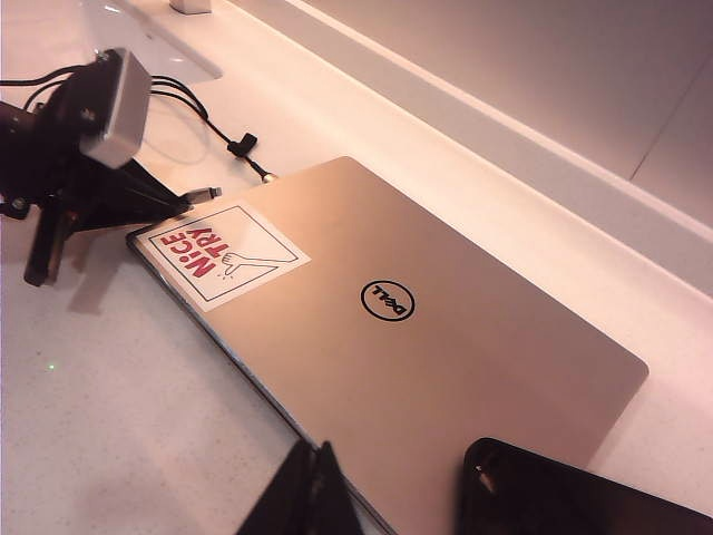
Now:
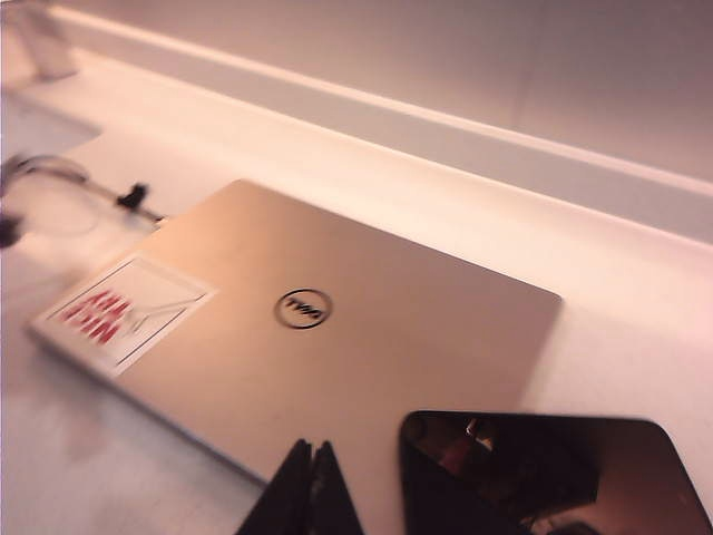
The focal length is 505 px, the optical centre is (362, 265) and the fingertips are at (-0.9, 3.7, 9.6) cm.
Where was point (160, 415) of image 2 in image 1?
[237, 360]
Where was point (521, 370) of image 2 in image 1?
[596, 429]
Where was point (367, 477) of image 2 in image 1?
[423, 488]
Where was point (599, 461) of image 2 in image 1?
out of view
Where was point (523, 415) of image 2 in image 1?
[587, 473]
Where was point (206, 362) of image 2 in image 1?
[288, 324]
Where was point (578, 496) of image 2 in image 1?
out of view
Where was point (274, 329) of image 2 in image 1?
[357, 312]
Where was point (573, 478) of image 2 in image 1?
out of view
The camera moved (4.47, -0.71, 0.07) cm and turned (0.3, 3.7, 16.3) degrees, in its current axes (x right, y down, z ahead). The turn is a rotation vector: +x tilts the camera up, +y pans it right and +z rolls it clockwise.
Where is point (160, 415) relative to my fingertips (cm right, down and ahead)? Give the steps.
Same point in image 1: (237, 360)
Lens distortion: small
With the camera's turn undone = (237, 360) rotated by (-0.3, -3.7, -16.3) degrees = (235, 401)
Shift in x = 235 - 160 = 75 px
Pixels from centre = 235 - 362 = -127 px
Depth = (focal length * move right - pixels from centre * move ahead) / shift = (505 * 4.47 - (-127) * 0.07) / 75 = (2257.35 - (-8.89)) / 75 = 2266.24 / 75 = 30.2 cm
Right of the camera: about -12.0 cm
Down from the camera: about 8.9 cm
Offset = (right, down, depth) - fingertips = (-12.0, 8.9, 30.2) - (-0.9, 3.7, 9.6) = (-11.1, 5.2, 20.6) cm
Between the fingers? no
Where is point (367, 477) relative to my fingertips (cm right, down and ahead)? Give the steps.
Same point in image 1: (423, 488)
Lens distortion: small
With the camera's turn undone = (423, 488) rotated by (-0.3, -3.7, -16.3) degrees = (451, 468)
Shift in x = 451 - 367 = 84 px
Pixels from centre = 451 - 362 = 89 px
Depth = (focal length * move right - pixels from centre * move ahead) / shift = (505 * 4.47 - 89 * 0.07) / 84 = (2257.35 - 6.23) / 84 = 2251.12 / 84 = 26.8 cm
Right of the camera = (x - centre x) * depth / focal length = (367 - 362) * 26.8 / 505 = 0.3 cm
Down from the camera = (y - centre y) * depth / focal length = (477 - 265) * 26.8 / 505 = 11.3 cm
Offset = (right, down, depth) - fingertips = (0.3, 11.3, 26.8) - (-0.9, 3.7, 9.6) = (1.2, 7.6, 17.2) cm
Between the fingers? no
